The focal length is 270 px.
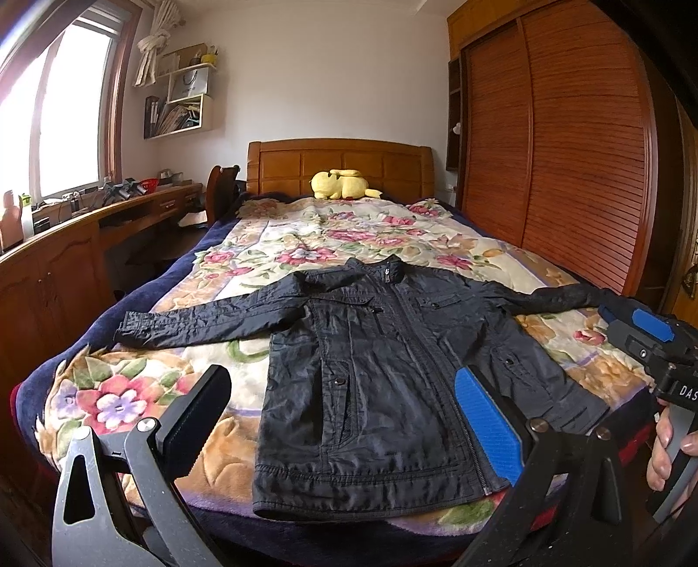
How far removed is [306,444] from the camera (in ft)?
0.861

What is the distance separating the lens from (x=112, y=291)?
90.5cm

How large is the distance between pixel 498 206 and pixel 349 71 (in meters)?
1.504

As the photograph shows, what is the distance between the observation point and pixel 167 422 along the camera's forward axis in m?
0.067

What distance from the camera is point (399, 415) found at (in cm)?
30.5

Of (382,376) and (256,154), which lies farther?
(256,154)

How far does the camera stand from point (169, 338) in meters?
0.443

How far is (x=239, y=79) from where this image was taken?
4.901ft

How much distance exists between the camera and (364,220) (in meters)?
1.446

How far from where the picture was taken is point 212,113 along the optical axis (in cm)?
157.5

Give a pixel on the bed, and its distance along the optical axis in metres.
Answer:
[144, 392], 0.316 metres

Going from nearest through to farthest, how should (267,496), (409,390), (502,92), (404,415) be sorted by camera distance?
(267,496) < (404,415) < (409,390) < (502,92)

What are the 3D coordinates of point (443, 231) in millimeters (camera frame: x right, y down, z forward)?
(469, -289, 1184)

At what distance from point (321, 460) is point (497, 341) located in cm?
41.3

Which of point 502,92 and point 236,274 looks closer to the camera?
point 236,274

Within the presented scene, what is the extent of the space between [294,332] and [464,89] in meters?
1.914

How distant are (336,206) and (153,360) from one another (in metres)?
1.410

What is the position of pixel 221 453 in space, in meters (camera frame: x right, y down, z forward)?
(-0.133, 0.175, 0.236)
